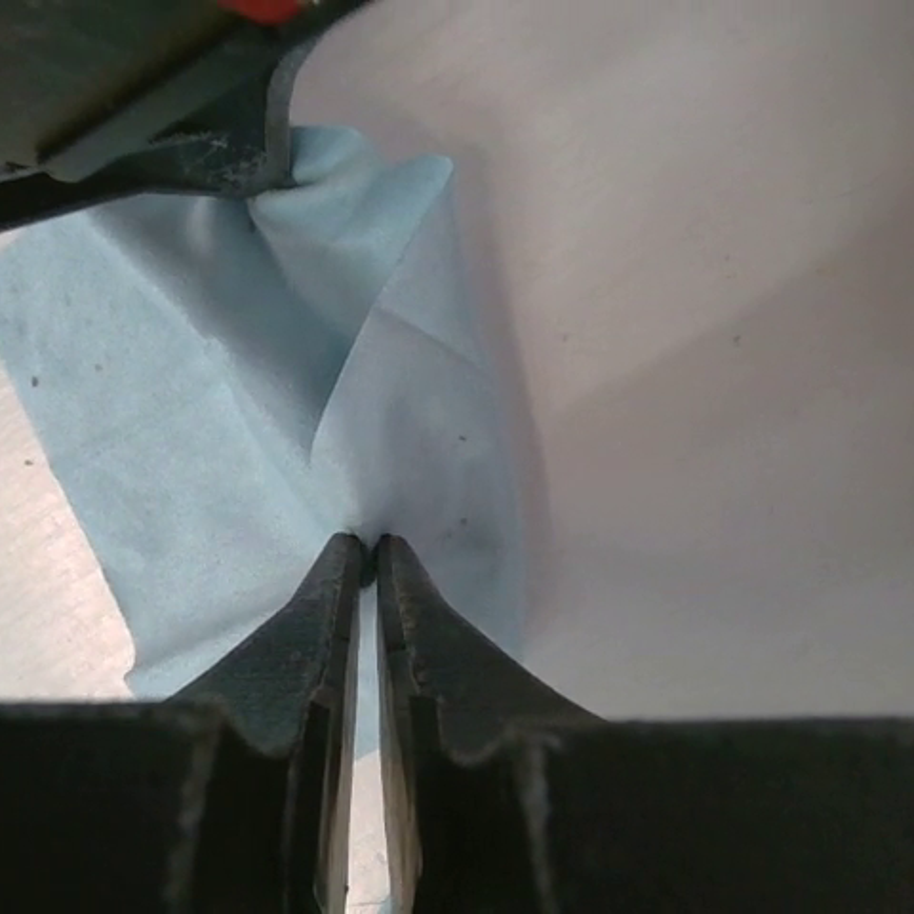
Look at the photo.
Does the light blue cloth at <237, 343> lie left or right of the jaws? left
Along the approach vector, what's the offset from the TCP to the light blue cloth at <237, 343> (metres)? 0.040
